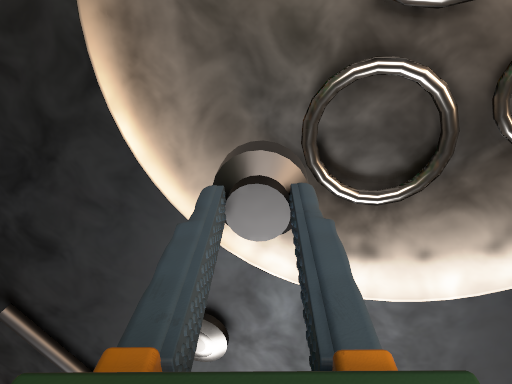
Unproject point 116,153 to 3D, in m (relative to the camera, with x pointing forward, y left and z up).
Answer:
(0.361, 0.150, 0.041)

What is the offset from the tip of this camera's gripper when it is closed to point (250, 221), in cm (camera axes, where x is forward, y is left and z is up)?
(-0.4, 0.4, -1.1)

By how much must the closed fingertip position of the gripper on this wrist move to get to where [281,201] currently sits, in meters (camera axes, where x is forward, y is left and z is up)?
(-0.010, -0.011, -0.001)

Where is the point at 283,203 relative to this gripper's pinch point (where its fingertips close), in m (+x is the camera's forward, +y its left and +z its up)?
(-0.010, -0.012, -0.002)

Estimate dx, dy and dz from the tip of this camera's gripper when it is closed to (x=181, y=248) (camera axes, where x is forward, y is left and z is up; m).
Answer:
(-0.055, 0.026, -0.015)

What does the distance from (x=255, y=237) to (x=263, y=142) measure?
0.050m

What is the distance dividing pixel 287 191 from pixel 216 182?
1.47 inches

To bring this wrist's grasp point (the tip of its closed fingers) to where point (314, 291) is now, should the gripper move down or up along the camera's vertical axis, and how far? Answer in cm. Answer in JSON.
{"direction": "down", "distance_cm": 2.4}

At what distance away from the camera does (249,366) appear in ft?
1.527

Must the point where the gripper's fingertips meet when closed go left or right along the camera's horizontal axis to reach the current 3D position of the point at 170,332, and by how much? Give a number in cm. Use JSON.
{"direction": "left", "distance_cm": 2.2}

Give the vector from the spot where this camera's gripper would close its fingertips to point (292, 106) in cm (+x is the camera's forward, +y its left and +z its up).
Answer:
(13.3, -3.2, 8.0)

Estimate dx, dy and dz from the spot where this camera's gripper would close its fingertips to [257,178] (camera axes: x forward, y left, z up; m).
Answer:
(-0.008, 0.000, 0.010)

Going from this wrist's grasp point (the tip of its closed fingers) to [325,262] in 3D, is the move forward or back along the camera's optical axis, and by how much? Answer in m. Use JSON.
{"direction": "back", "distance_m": 0.065}

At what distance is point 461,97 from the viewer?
27.5 centimetres

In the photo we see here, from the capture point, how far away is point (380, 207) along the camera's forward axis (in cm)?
32.0

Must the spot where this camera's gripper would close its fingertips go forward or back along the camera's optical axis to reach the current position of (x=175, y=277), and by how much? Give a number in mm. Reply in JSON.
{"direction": "back", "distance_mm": 68}

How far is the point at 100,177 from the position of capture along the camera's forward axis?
0.377 metres

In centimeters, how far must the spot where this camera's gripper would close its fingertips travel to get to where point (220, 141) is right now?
15.8

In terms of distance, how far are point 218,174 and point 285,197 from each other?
1.51 inches

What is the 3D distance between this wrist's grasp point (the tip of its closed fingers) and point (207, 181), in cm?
15.9
